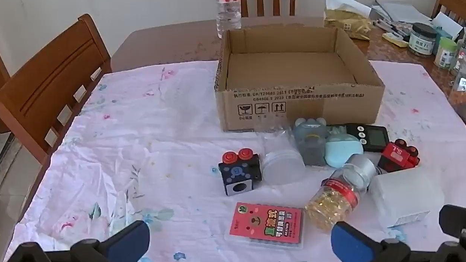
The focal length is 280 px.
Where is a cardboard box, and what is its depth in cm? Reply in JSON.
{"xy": [292, 72], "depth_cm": 51.2}
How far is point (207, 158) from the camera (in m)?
0.392
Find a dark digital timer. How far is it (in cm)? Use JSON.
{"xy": [374, 138], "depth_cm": 39.0}
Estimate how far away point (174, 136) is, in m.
0.424
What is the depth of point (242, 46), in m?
0.563
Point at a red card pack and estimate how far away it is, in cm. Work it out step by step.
Pixel: (263, 222)
Edge pixels: (233, 219), (301, 227)
Size in pixels = sqrt((301 - 233)^2 + (227 - 219)^2) = 68 px
Actual size ≈ 7.8 cm
Distance = focal length * actual size / size in pixels = 280 * 7.8 / 68 = 32.1 cm
